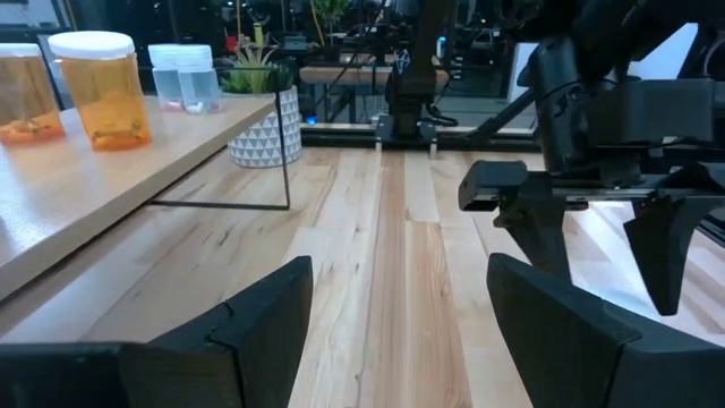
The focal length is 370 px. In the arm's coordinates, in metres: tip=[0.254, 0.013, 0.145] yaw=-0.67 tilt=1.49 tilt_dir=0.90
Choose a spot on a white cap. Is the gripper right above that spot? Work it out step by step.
White cap: pixel (79, 44)
Spot straight below the gripper: below the picture
Offset right in the picture ≈ -0.196 m
Offset up in the picture ≈ 0.164 m
Picture right, in the arm's axes = (cos(yaw), sin(yaw)) = (cos(-0.67), sin(-0.67)) = (0.784, -0.621)
Picture up, in the arm's axes = (-sin(yaw), cos(yaw)) = (0.621, 0.784)
Move = offset right * picture right + offset up * picture up = -0.196 * (0.784, -0.621) + 0.164 * (0.621, 0.784) = (-0.052, 0.250) m
Target = tip + move = (0.254, 0.013) + (-0.052, 0.250) = (0.202, 0.263) m
Distance to move = sqrt((-0.052)^2 + 0.250^2) = 0.255 m
Lined up (within 0.02 m)? 0.255 >= 0.02, so no
